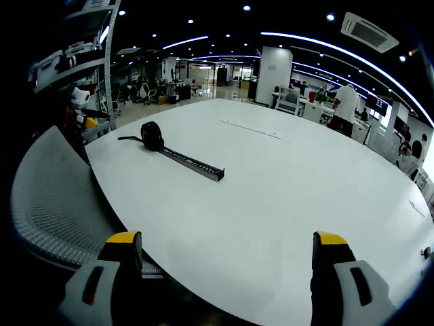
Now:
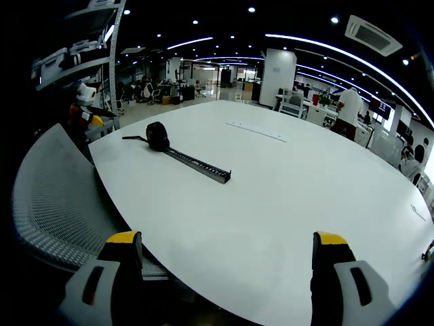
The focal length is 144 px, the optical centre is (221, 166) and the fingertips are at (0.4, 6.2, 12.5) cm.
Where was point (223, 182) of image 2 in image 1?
[217, 180]
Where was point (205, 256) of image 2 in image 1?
[201, 255]
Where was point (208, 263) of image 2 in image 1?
[204, 263]
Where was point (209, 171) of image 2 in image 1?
[203, 169]
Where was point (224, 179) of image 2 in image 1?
[218, 177]
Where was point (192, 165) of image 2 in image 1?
[186, 164]
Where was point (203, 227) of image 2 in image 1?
[198, 226]
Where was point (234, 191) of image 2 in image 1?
[229, 190]
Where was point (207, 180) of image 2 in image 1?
[201, 179]
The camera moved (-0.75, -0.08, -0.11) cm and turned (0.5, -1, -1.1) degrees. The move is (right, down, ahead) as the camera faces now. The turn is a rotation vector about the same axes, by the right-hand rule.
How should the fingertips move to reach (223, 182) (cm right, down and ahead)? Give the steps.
Same point in image 1: (217, 180)
Lens distortion: small
With the camera's turn undone = (217, 180) rotated by (-0.5, 1, 1.1) degrees = (219, 181)
Shift in x = 219 - 223 = -4 px, too small to triangulate
Depth ≈ 33.4 cm
Right of the camera = (x - centre x) * depth / focal length = (223 - 221) * 33.4 / 144 = 0.5 cm
Down from the camera = (y - centre y) * depth / focal length = (182 - 166) * 33.4 / 144 = 3.7 cm
Offset = (right, down, depth) - fingertips = (0.5, 3.7, 33.4) - (0.4, 6.2, 12.5) = (0.1, -2.5, 20.9) cm
Between the fingers? no
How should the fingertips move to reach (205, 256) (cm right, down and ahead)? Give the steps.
Same point in image 1: (201, 255)
Lens distortion: too large to triangulate
Depth ≈ 19.3 cm
Right of the camera ≈ -2.5 cm
Down from the camera ≈ 14.0 cm
Offset = (right, down, depth) - fingertips = (-2.5, 14.0, 19.3) - (0.4, 6.2, 12.5) = (-2.9, 7.8, 6.8) cm
Between the fingers? no
